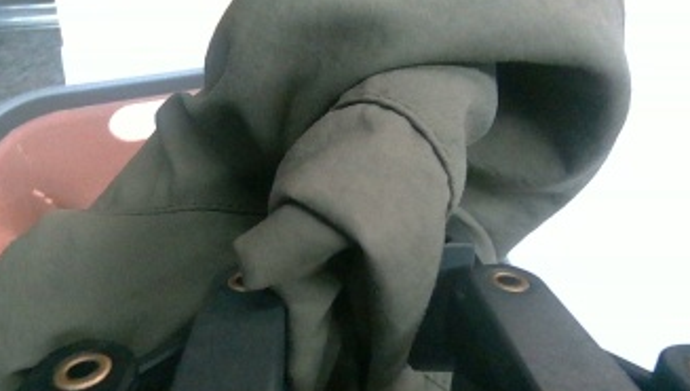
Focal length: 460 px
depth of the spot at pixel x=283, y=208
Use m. 0.069 metres
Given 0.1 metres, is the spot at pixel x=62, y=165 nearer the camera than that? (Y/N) N
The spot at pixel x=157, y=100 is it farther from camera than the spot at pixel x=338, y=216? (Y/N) Y
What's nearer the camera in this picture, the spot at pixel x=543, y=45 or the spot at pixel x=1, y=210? the spot at pixel x=543, y=45
